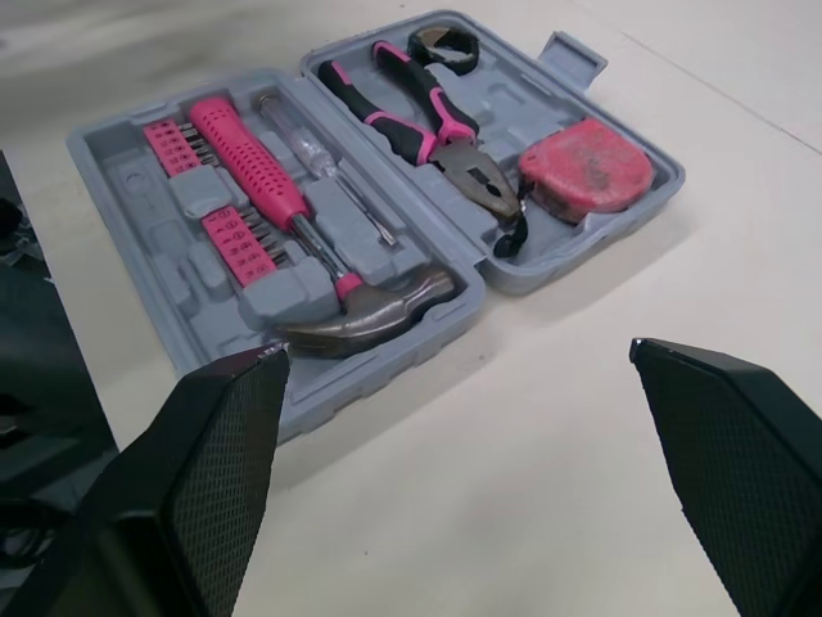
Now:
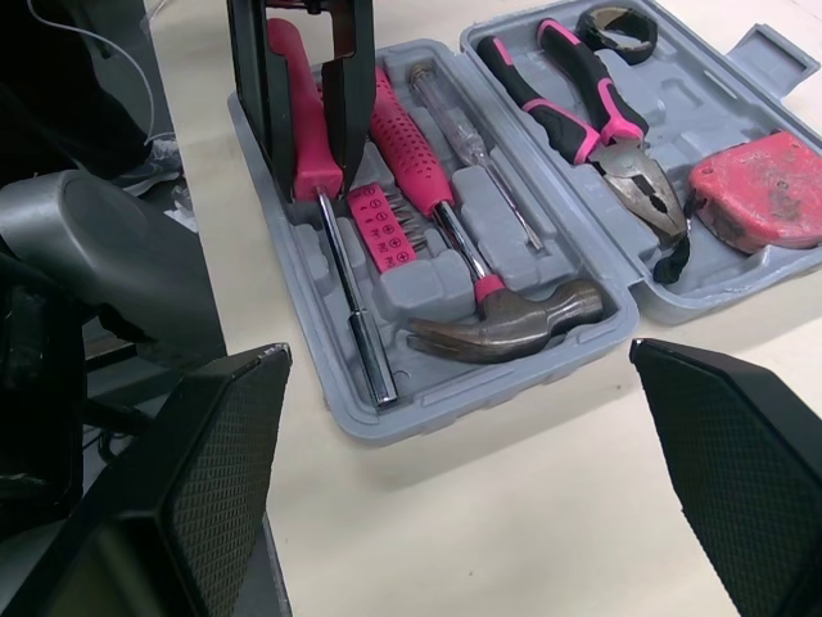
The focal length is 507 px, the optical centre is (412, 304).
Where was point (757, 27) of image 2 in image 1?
[555, 34]
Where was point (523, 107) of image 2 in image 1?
[365, 120]
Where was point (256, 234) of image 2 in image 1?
[114, 271]
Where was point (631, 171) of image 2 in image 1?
[467, 166]
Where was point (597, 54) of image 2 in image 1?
[428, 68]
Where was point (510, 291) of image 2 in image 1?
[369, 285]
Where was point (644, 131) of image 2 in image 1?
[475, 130]
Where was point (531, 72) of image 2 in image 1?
[371, 90]
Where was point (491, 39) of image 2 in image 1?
[329, 63]
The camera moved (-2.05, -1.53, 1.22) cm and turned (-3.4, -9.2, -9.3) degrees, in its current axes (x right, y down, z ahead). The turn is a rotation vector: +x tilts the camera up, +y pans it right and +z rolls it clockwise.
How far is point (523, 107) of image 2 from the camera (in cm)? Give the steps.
Same point in image 1: (365, 120)
Lens distortion: small
With the camera's turn undone = (365, 120) rotated by (3.4, 9.2, 9.3) degrees = (480, 86)
Disparity in x = 480 - 523 = -43 px
Pixels from centre = 480 - 412 = 68 px
Depth = (focal length * move right - pixels from centre * move ahead) / disparity = (507 * (-2.05) - 68 * 1.22) / (-43) = (-1039.35 - 82.96) / (-43) = -1122.31 / (-43) = 26.1 cm
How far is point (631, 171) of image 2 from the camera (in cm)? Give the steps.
Same point in image 1: (467, 166)
Lens distortion: small
With the camera's turn undone = (467, 166) rotated by (3.4, 9.2, 9.3) degrees = (579, 146)
Disparity in x = 579 - 631 = -52 px
Pixels from centre = 579 - 412 = 167 px
Depth = (focal length * move right - pixels from centre * move ahead) / disparity = (507 * (-2.05) - 167 * 1.22) / (-52) = (-1039.35 - 203.74) / (-52) = -1243.09 / (-52) = 23.9 cm
